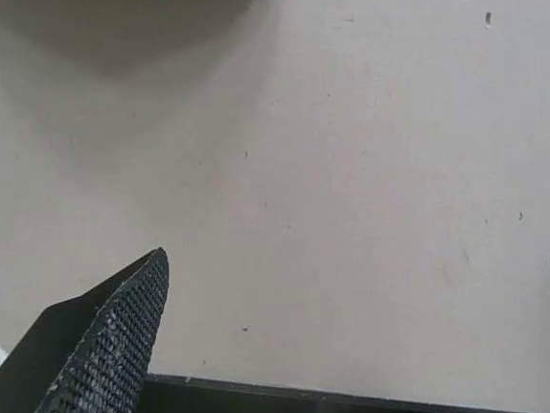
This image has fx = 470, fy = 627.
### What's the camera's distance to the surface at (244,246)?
about 49.6 centimeters

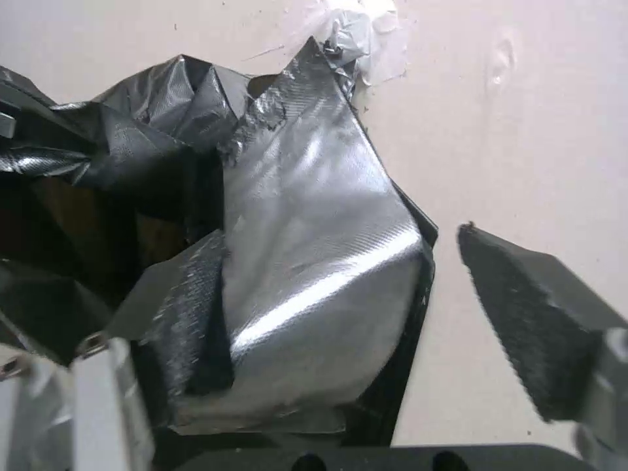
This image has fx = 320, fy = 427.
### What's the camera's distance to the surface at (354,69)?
about 33.1 centimeters

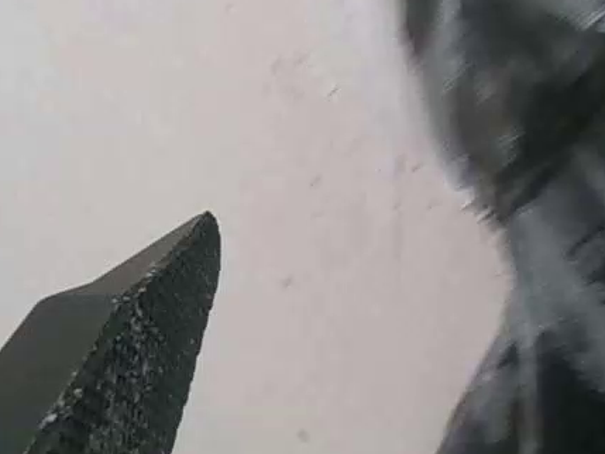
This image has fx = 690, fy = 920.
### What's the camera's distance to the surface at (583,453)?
about 14.8 centimeters

